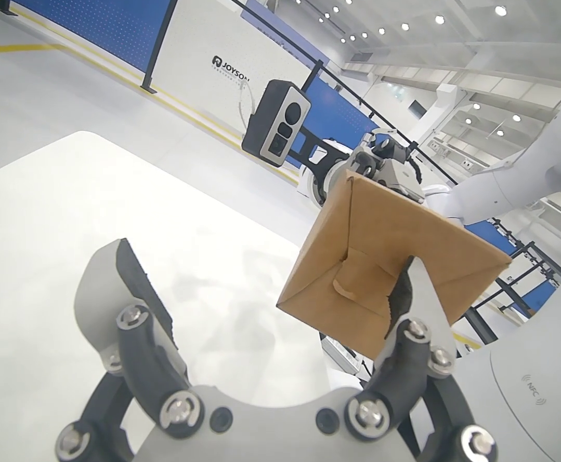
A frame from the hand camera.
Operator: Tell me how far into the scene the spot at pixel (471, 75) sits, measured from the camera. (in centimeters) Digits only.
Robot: 422.4
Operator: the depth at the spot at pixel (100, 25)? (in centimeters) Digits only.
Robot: 224.8
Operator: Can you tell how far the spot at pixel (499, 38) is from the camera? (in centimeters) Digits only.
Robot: 366.2
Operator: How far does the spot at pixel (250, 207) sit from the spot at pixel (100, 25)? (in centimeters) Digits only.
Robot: 230.5
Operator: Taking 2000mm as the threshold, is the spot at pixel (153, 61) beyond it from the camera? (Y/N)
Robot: Y
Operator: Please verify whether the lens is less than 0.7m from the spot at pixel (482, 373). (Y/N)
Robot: Y
